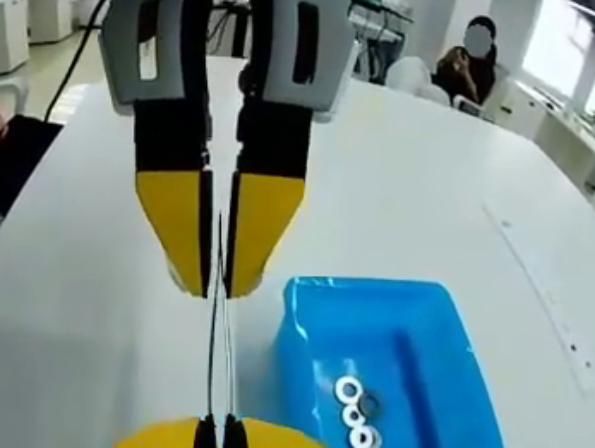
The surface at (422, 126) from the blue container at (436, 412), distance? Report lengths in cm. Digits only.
56.9
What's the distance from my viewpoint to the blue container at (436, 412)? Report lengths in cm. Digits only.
21.3
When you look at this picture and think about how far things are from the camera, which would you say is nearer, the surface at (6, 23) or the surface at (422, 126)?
surface at (422, 126)
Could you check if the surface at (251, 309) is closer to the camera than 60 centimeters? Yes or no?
yes
